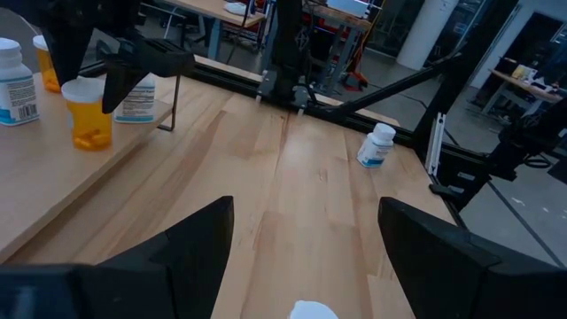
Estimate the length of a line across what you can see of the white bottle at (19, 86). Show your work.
Actual size ~ 8.6 cm
Opposite edges: (19, 43), (19, 124)
Size in pixels = 124 - 43 = 81 px
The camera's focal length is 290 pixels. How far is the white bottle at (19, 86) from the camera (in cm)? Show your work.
Distance from the camera = focal length * actual size / size in pixels = 290 * 8.6 / 81 = 30.8 cm
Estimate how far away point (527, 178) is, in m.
3.25
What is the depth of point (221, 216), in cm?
8.8
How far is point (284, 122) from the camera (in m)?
0.64
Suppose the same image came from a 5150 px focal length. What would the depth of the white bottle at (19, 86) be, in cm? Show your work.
Distance from the camera = focal length * actual size / size in pixels = 5150 * 8.6 / 81 = 546.8 cm
